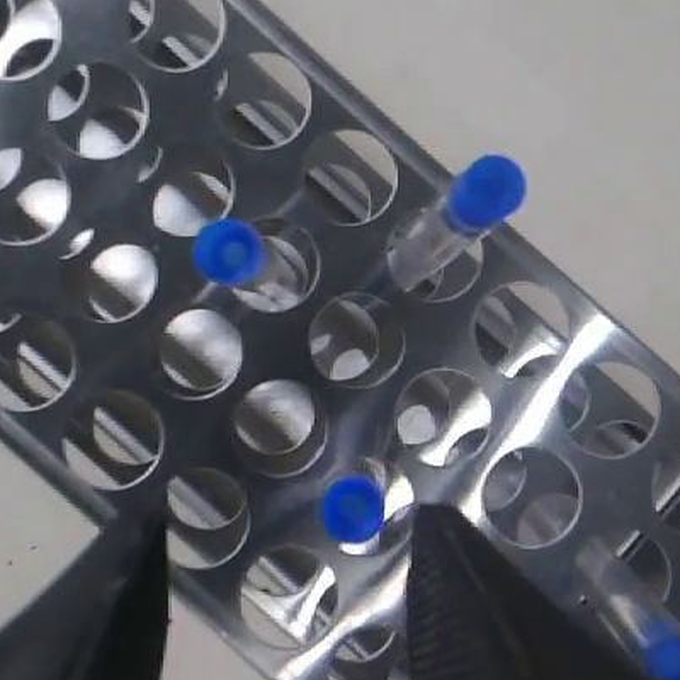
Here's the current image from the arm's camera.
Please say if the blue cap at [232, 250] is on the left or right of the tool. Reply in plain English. For the blue cap at [232, 250], it's left.
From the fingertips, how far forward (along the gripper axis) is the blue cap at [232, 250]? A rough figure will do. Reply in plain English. About 5 cm, forward only.
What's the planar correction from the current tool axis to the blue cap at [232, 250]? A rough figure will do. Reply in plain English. Go 1 cm left and 3 cm up.
